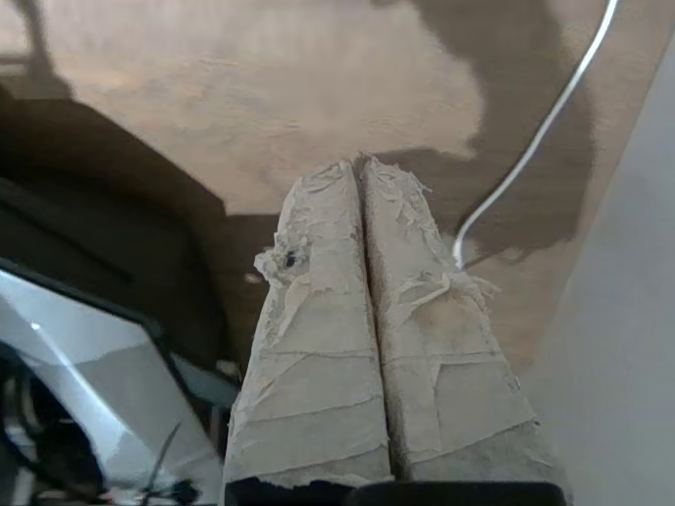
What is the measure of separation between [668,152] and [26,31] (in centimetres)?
62.2

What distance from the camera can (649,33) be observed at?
61.1 cm

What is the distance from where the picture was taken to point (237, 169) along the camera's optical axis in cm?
66.9

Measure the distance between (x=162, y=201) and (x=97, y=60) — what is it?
17.2cm

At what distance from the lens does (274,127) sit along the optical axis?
2.100ft

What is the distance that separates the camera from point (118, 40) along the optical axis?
56.5 centimetres

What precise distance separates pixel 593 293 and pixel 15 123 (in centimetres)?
67.1

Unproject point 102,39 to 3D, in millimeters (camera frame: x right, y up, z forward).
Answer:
(-219, 198, 564)

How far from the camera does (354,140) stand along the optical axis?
657 mm

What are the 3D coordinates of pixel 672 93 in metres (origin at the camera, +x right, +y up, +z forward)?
(0.324, 0.155, 0.619)

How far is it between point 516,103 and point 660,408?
13.18 inches

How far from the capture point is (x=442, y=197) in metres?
0.720

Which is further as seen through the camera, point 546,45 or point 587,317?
point 587,317

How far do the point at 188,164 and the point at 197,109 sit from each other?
0.220 feet

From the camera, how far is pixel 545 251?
79.1 centimetres

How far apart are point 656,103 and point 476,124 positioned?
0.179 metres

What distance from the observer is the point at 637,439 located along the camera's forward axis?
68.1 centimetres

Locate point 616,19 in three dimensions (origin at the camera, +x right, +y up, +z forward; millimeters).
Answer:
(264, 222, 598)

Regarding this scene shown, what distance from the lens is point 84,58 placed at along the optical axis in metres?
0.573
